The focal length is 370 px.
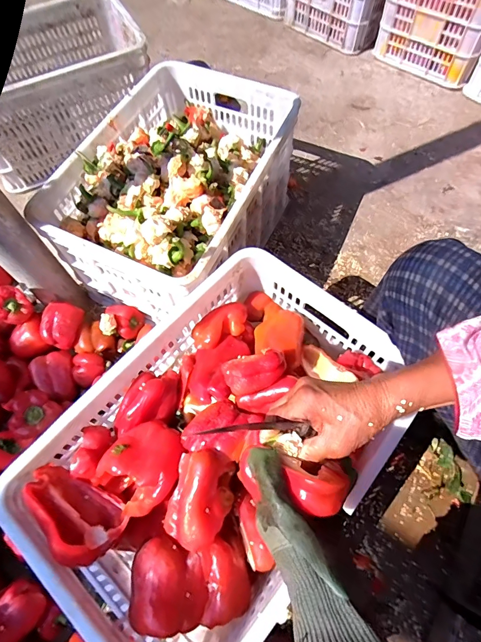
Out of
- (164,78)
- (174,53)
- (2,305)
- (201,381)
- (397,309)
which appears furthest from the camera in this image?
(174,53)

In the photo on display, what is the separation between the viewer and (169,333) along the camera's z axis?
0.585m

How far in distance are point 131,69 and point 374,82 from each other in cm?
79.4

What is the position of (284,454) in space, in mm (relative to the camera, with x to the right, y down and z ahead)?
(42, 126, 347)

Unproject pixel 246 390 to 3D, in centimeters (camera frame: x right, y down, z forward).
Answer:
(0.8, 9.6, 50.5)

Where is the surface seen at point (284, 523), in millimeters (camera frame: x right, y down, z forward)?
(36, 163, 298)

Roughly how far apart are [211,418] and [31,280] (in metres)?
0.474

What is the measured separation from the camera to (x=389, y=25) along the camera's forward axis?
3.969ft

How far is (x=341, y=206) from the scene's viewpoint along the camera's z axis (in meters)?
1.008

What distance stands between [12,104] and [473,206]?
1.225 metres

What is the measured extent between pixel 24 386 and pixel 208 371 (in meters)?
0.459

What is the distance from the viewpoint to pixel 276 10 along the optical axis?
136.4 centimetres

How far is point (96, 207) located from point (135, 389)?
0.368 metres

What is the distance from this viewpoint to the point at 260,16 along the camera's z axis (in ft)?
4.630

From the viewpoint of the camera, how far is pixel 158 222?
594 mm

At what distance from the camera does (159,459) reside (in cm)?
48.1

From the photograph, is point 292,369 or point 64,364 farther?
point 64,364

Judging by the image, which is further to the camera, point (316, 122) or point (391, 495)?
point (316, 122)

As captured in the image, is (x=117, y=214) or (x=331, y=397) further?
(x=117, y=214)

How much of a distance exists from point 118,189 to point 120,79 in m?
0.495

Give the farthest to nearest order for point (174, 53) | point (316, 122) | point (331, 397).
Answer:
point (174, 53), point (316, 122), point (331, 397)

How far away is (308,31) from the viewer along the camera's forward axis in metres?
1.335

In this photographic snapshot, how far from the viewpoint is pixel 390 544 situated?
26.43 inches
